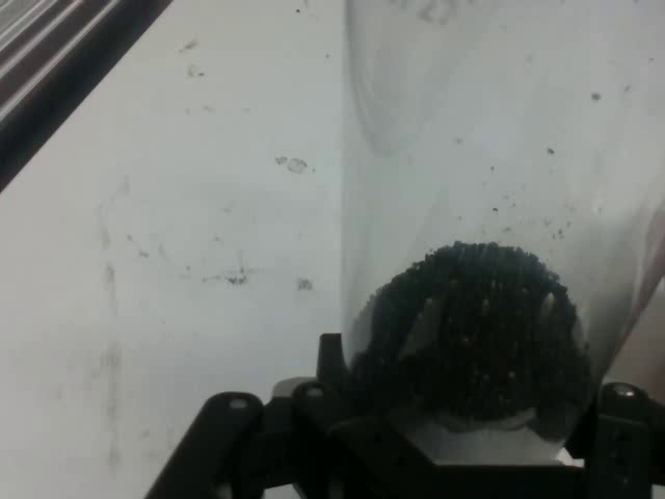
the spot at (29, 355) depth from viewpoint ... 29.2 cm
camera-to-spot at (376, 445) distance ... 10.7 cm
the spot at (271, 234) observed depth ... 34.6 cm
